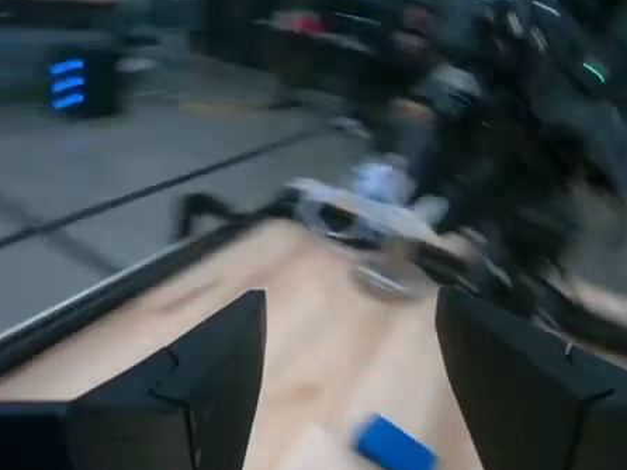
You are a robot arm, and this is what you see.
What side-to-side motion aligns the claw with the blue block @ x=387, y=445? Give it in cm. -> right 4.7
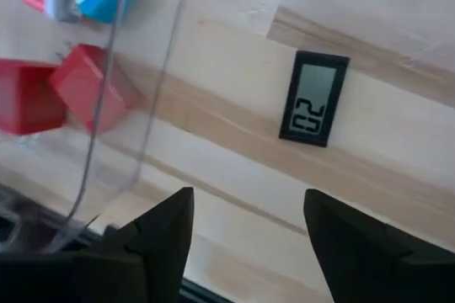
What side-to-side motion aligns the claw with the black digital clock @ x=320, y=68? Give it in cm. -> right 5.7
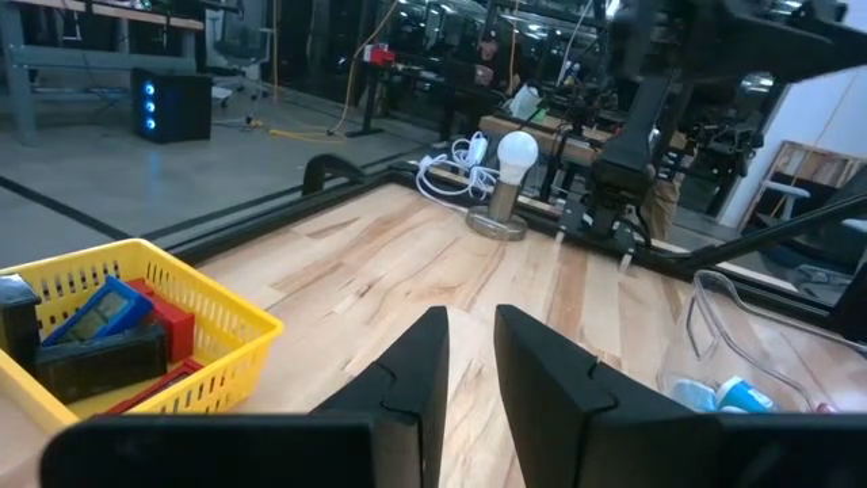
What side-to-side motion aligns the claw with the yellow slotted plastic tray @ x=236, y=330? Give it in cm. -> left 14.4
